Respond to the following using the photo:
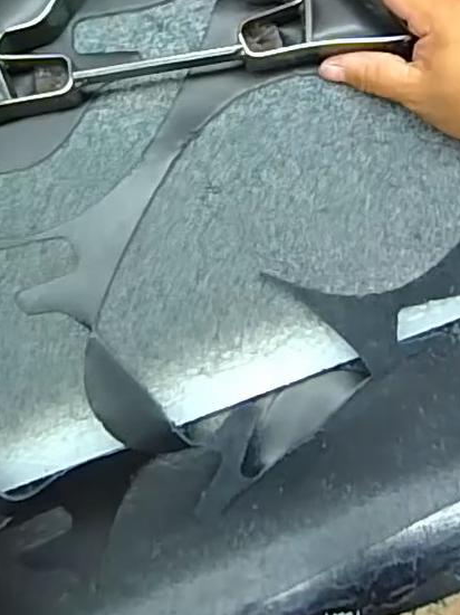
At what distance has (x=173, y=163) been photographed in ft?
1.188

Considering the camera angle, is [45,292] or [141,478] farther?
[141,478]

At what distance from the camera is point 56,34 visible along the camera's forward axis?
1.135ft

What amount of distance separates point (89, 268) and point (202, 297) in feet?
0.219

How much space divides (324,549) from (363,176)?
0.725 ft

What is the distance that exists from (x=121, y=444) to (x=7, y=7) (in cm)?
25.3

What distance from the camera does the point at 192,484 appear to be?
0.405 m

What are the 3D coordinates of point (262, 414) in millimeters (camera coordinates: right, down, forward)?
(21, 62, 403)

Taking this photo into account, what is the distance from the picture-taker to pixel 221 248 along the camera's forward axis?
36.5cm

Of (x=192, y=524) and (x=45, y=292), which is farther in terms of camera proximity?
(x=192, y=524)

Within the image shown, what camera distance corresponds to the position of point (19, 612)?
40.8cm

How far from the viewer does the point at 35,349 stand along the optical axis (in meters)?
0.371

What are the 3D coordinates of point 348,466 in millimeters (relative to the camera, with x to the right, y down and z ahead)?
(73, 94, 406)

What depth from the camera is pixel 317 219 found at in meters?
0.365

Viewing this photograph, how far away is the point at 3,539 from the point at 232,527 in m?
0.136

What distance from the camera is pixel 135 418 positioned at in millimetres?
368

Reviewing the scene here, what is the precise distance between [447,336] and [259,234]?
14.0 cm

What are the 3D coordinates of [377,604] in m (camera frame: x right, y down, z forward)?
(0.085, 0.165, 0.390)

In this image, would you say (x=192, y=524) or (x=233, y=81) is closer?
(x=233, y=81)

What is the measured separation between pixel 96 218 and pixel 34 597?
225mm

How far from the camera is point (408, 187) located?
1.187ft
